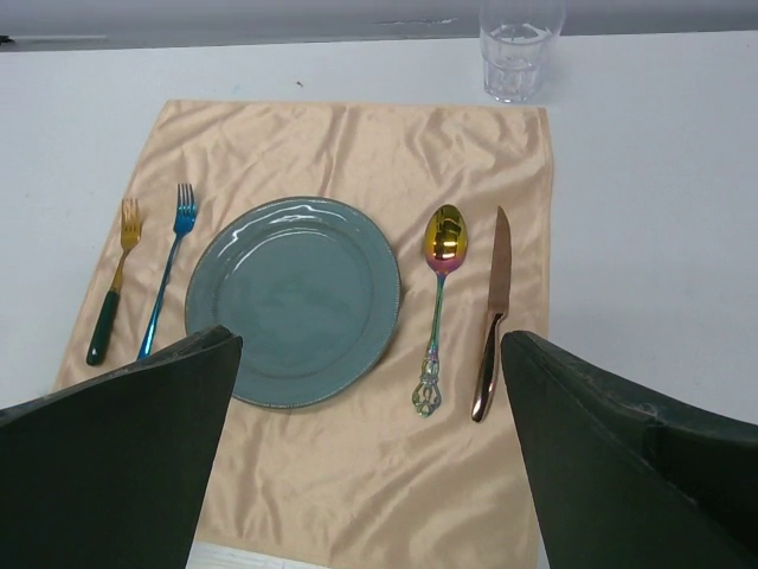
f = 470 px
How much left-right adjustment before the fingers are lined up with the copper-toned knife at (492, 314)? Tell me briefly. It comes to 113 mm to the right.
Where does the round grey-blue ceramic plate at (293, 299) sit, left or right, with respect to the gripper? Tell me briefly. Looks like left.
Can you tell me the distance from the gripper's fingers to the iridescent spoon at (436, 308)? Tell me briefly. My estimate: 310 mm.
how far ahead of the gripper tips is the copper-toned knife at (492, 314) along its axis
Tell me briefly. 181 mm forward.
